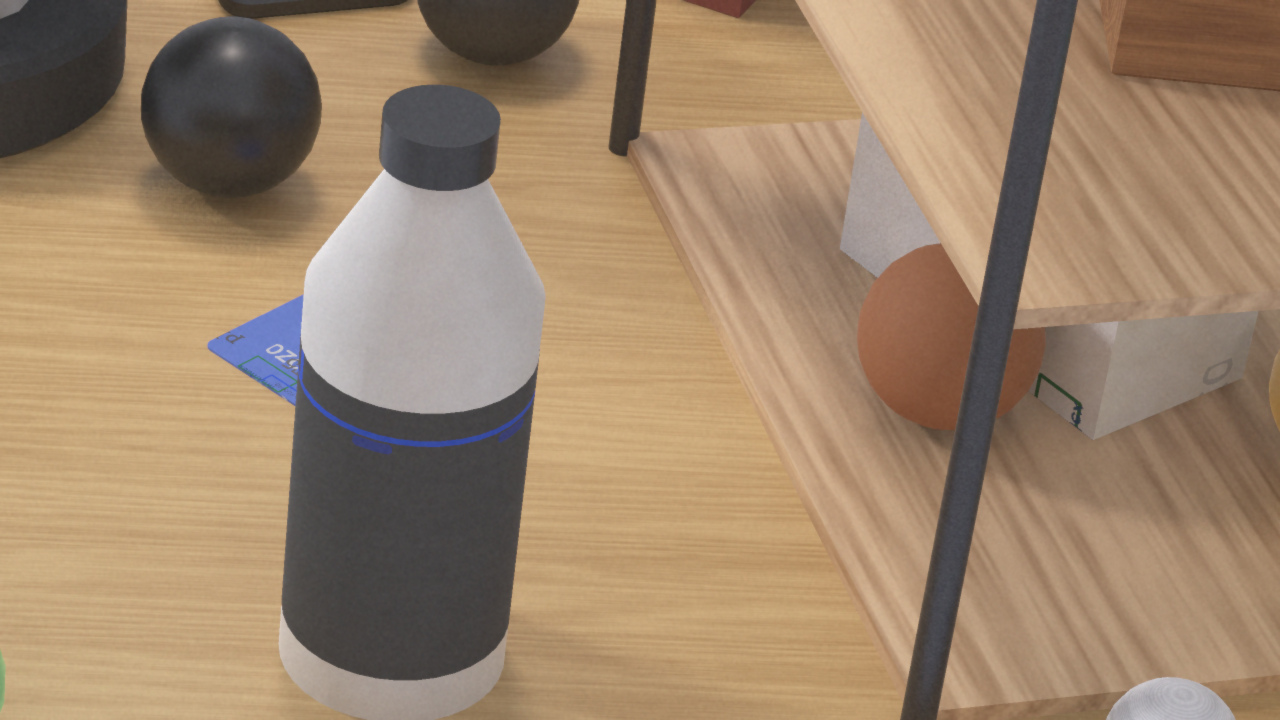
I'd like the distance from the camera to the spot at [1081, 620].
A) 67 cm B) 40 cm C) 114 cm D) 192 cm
C
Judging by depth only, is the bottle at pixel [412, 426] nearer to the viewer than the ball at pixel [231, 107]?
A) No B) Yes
B
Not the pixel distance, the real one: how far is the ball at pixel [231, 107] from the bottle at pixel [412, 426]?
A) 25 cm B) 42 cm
A
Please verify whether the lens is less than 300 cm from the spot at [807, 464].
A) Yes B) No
A
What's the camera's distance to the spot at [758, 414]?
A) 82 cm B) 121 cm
B
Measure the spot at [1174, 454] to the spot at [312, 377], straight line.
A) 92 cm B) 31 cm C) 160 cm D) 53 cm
B
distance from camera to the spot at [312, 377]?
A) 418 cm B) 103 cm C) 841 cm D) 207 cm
B
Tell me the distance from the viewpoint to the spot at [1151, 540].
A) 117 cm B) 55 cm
A
